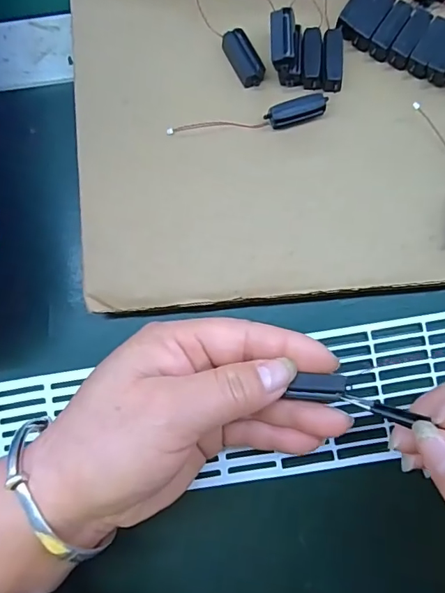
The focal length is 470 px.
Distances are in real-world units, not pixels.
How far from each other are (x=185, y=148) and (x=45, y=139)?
83 millimetres

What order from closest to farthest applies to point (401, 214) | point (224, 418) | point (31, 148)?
point (224, 418) < point (401, 214) < point (31, 148)

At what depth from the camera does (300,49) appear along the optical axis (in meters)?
0.229

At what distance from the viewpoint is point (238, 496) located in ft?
0.829

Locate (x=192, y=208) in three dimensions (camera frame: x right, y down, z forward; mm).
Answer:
(-15, -44, 236)

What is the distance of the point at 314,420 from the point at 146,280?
0.103 metres

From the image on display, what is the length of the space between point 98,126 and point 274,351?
0.148m

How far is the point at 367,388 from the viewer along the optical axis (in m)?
0.240

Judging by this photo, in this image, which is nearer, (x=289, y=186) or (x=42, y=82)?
(x=289, y=186)

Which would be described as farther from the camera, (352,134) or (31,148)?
(31,148)

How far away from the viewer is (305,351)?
0.203 m

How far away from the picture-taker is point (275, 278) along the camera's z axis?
22.8 cm

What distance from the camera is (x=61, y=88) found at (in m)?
0.265

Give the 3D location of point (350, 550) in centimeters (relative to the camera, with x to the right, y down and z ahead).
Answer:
(6.5, 12.9, 24.2)

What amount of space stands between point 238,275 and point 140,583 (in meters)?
0.157

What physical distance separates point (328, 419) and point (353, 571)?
0.096 meters

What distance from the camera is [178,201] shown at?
0.237 meters

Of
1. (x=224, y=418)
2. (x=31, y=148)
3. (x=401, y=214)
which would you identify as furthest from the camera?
(x=31, y=148)

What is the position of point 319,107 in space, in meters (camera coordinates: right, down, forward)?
(0.047, -0.093, 0.228)

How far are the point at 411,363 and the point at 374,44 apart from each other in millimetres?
161

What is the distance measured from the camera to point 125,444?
6.79 inches

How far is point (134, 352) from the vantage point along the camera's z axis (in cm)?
18.9

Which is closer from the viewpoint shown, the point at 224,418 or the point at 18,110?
the point at 224,418
